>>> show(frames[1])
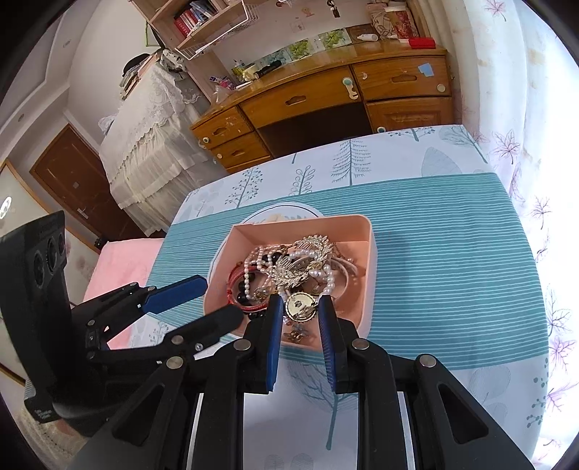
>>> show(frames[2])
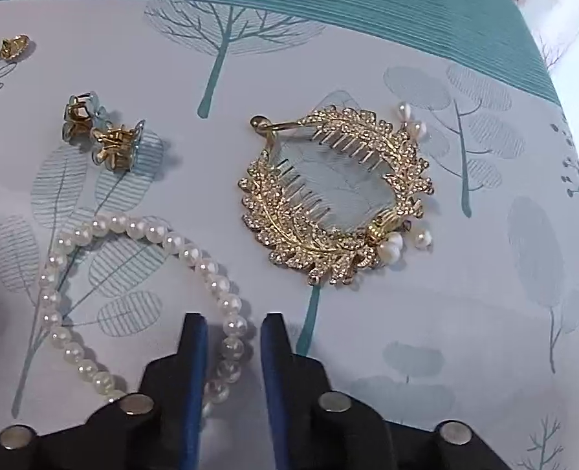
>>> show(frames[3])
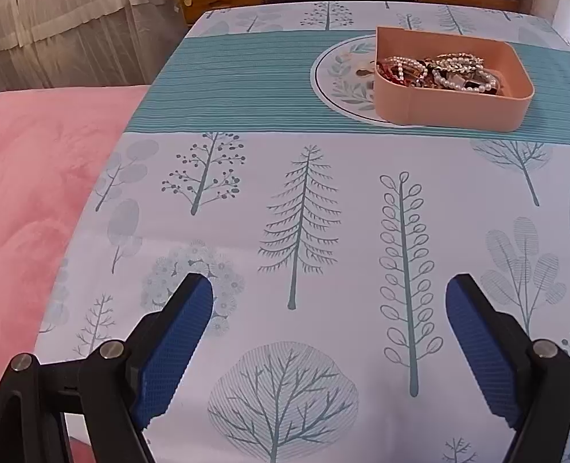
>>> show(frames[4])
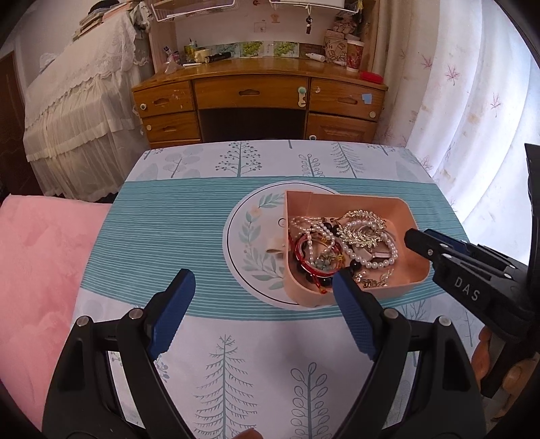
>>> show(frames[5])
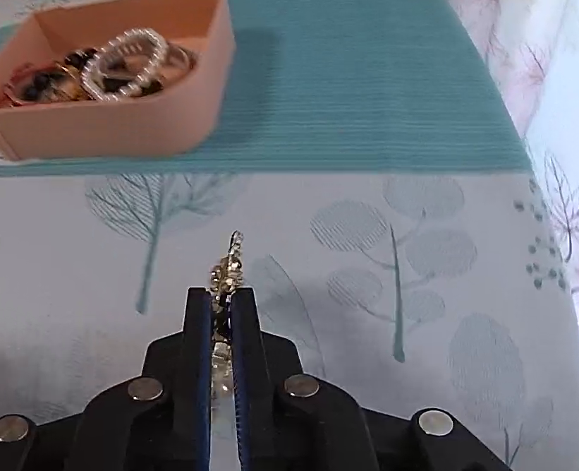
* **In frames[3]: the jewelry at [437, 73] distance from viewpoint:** 35 cm.
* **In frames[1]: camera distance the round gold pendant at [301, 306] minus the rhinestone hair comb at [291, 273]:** -9 cm.
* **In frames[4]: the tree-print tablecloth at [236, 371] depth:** 16 cm.
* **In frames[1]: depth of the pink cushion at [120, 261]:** 97 cm.
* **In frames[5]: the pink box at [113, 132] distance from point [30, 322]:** 12 cm.
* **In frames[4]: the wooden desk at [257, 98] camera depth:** 79 cm.
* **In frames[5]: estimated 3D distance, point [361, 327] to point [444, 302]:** 4 cm.
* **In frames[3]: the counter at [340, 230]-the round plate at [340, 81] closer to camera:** The counter.
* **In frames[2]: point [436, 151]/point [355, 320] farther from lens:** Point [436, 151].
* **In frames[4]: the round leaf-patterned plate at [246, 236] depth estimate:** 27 cm.
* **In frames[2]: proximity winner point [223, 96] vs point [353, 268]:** Point [353, 268].
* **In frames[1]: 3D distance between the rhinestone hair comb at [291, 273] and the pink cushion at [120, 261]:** 127 cm.
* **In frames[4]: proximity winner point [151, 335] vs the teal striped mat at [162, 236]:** Point [151, 335].
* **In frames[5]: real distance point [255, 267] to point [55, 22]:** 28 cm.
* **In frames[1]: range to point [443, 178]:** 23 cm.
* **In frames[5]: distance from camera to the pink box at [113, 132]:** 23 cm.
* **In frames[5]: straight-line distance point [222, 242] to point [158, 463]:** 15 cm.
